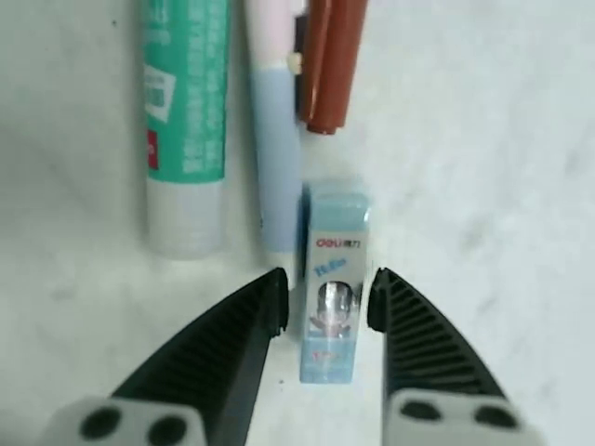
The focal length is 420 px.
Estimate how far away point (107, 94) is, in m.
0.14
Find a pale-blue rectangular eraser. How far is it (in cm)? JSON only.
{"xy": [335, 223], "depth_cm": 13.7}
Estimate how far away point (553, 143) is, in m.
0.15
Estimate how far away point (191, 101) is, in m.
0.12
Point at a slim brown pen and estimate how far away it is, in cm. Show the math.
Location: (331, 57)
Edge pixels: (302, 60), (354, 69)
Span in pixels = √((354 − 302)² + (69 − 60)²) = 53 px
True span ≈ 1.6 cm
Depth = focal length × true span / span in pixels = 420 × 1.6 / 53 = 12.7 cm
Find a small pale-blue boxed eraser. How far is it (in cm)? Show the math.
Location: (335, 279)
Edge pixels: (304, 280), (362, 283)
Span in pixels = √((362 − 304)² + (283 − 280)²) = 58 px
True span ≈ 2.0 cm
Depth = focal length × true span / span in pixels = 420 × 2.0 / 58 = 14.5 cm
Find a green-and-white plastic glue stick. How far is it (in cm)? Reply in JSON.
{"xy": [184, 111], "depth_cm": 12.0}
